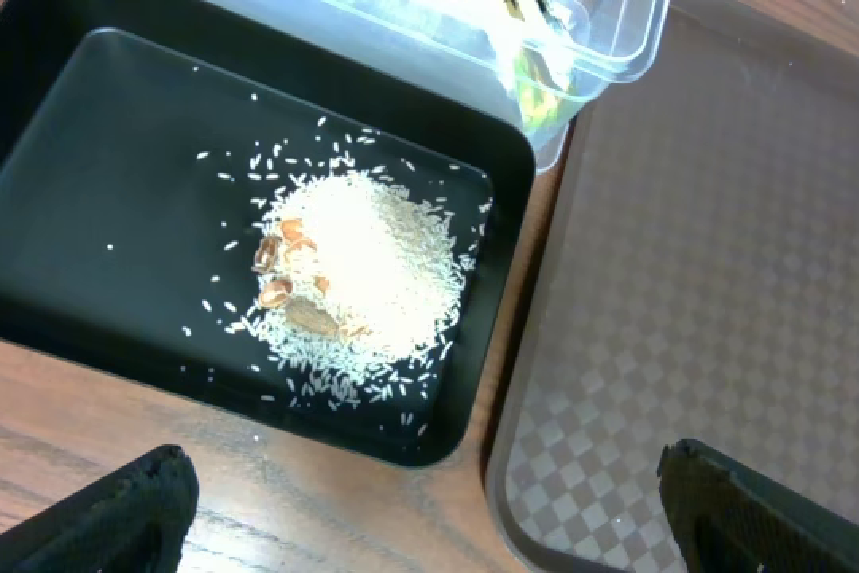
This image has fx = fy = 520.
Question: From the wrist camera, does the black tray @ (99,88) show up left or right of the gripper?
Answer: left

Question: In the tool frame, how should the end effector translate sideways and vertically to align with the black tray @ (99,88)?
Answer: left by 178 millimetres, up by 47 millimetres

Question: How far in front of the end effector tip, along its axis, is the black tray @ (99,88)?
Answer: about 229 millimetres

